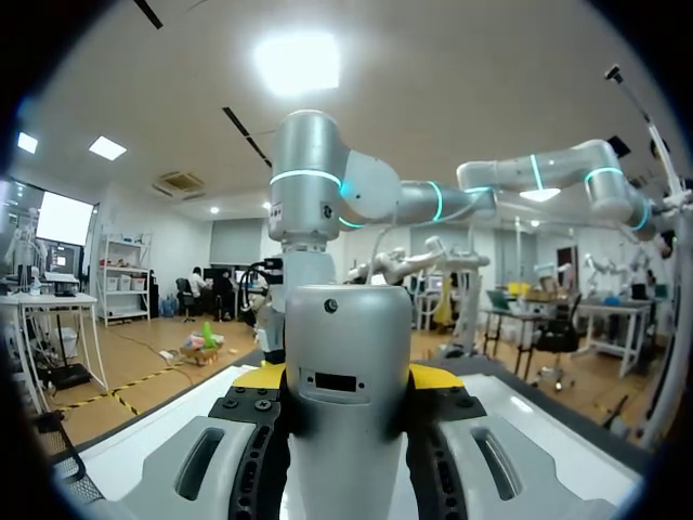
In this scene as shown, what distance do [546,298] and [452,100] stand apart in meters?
3.384

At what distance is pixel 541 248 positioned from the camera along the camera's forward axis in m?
3.914

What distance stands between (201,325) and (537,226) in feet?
23.475

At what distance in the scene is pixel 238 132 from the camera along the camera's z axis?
2108 millimetres

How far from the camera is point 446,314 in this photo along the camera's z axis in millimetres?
3841

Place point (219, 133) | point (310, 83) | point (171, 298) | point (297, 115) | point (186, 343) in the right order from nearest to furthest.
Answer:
point (297, 115)
point (310, 83)
point (186, 343)
point (219, 133)
point (171, 298)

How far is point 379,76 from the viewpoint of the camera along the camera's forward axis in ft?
4.684

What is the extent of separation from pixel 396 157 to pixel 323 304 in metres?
3.194

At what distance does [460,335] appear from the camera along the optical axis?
1.951m

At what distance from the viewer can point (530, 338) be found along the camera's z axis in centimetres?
156.8

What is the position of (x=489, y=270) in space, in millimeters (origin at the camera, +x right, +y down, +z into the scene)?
(3022, 45, 4392)

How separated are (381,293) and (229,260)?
547.5cm

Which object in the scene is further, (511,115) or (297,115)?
(511,115)

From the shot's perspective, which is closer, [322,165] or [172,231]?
[322,165]

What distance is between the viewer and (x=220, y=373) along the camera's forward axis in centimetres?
38.7

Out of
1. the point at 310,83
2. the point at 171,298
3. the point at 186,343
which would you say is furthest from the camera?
the point at 171,298

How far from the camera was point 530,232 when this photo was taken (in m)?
3.979

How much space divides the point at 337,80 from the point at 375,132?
3.165 ft

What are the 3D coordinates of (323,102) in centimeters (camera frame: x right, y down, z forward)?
(-28.0, -161.0, 179.3)

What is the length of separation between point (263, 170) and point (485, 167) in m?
3.383

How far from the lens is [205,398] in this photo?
0.277 metres

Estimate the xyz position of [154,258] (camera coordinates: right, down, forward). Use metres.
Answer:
(-4.129, -0.206, 3.470)
